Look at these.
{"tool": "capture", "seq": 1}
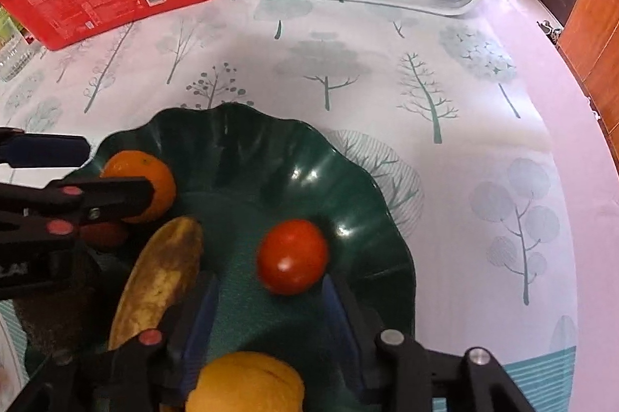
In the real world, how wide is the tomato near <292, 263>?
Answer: roughly 34 millimetres
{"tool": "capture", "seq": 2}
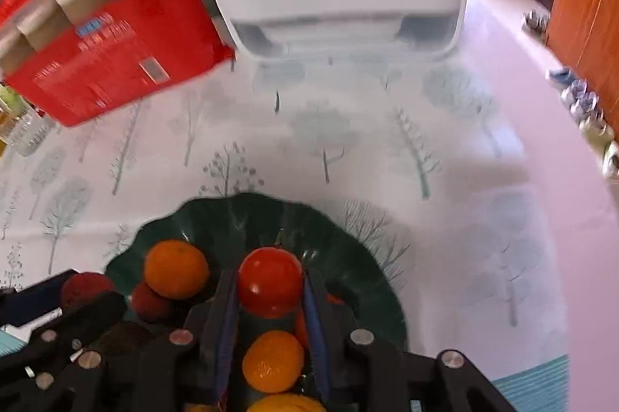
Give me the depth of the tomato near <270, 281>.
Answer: roughly 112 millimetres
